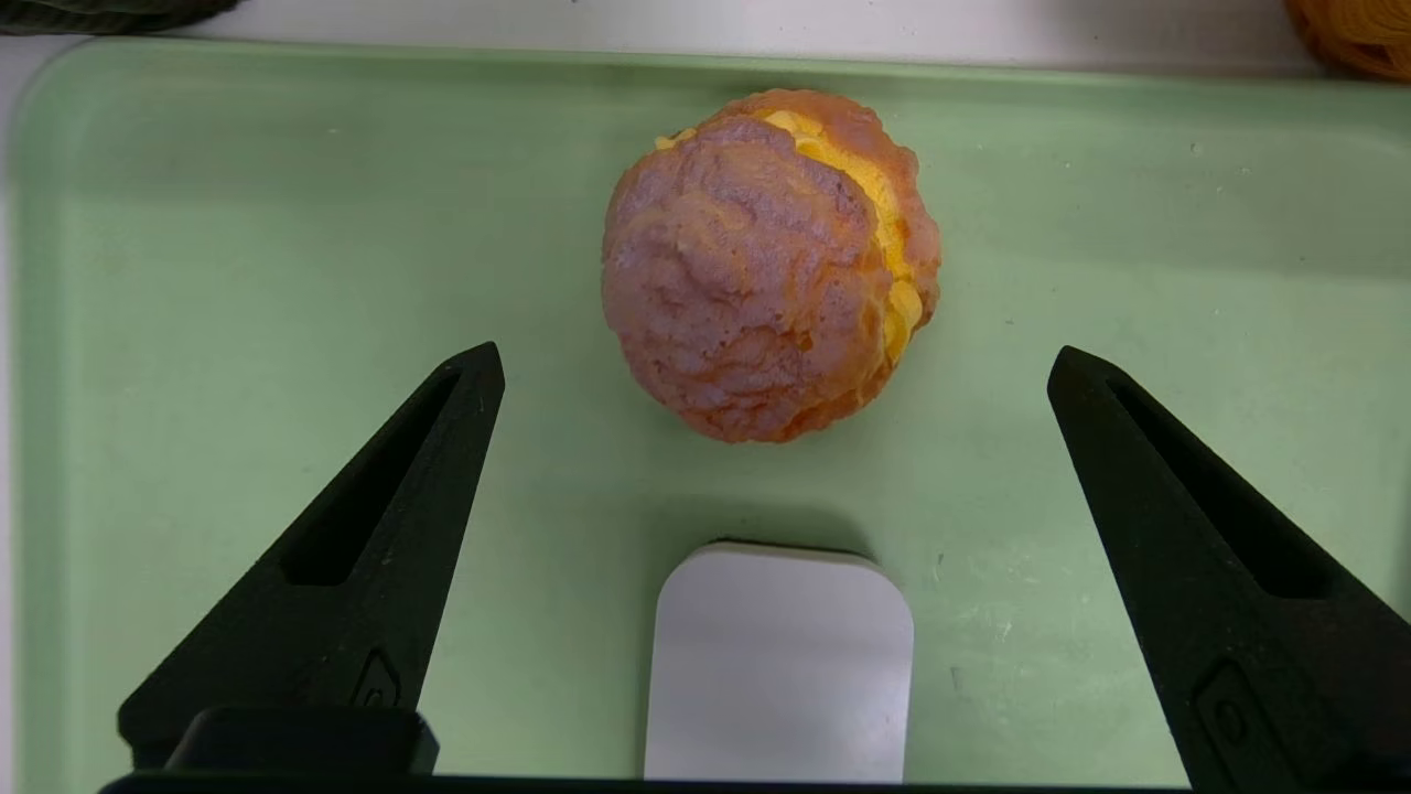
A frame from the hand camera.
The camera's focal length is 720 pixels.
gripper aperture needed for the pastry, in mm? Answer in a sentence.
A grasp on the pastry requires a jaw opening of about 71mm.
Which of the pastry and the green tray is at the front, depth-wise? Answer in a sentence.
Comparing how far the pastry and the green tray are from the camera, the nearer is the pastry.
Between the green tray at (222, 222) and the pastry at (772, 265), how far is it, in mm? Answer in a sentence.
The actual distance between the pastry and the green tray is close to 170mm.
